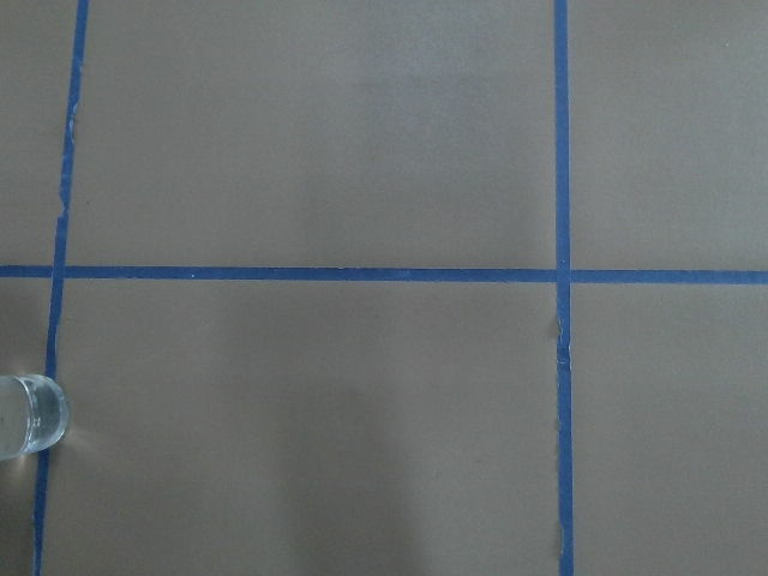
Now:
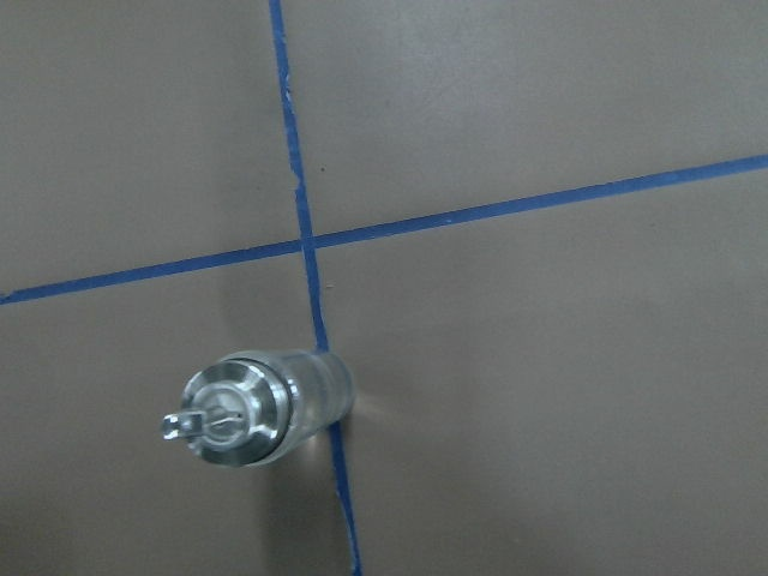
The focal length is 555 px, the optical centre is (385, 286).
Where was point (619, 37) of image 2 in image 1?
[388, 130]
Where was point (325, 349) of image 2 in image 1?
[51, 377]
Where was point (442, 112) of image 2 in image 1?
[209, 169]
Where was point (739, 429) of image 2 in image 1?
[412, 527]
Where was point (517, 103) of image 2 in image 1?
[280, 175]
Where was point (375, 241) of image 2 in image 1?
[120, 282]
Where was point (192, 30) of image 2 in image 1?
out of view
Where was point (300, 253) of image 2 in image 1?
[49, 279]
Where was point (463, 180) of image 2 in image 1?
[214, 239]
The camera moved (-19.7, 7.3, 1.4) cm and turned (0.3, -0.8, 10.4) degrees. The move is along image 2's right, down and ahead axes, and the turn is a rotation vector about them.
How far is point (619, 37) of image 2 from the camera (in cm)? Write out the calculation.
Same point in image 1: (388, 130)
Lens distortion: small
Without the rotation = (388, 130) rotated by (-0.3, 0.8, -10.4) degrees = (368, 134)
Parallax in x = 368 - 619 = -251 px
Pixels from centre = 368 - 385 = -17 px
Depth = (focal length * move right - pixels from centre * move ahead) / parallax = (555 * (-19.7) - (-17) * 1.4) / (-251) = (-10933.5 - (-23.8)) / (-251) = -10909.7 / (-251) = 43.5 cm
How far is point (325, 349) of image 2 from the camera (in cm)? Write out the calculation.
Same point in image 1: (51, 377)
Lens distortion: small
Without the rotation = (51, 377) rotated by (-0.3, 0.8, -10.4) degrees = (83, 437)
Parallax in x = 83 - 325 = -242 px
Pixels from centre = 83 - 385 = -302 px
Depth = (focal length * move right - pixels from centre * move ahead) / parallax = (555 * (-19.7) - (-302) * 1.4) / (-242) = (-10933.5 - (-422.8)) / (-242) = -10510.7 / (-242) = 43.4 cm
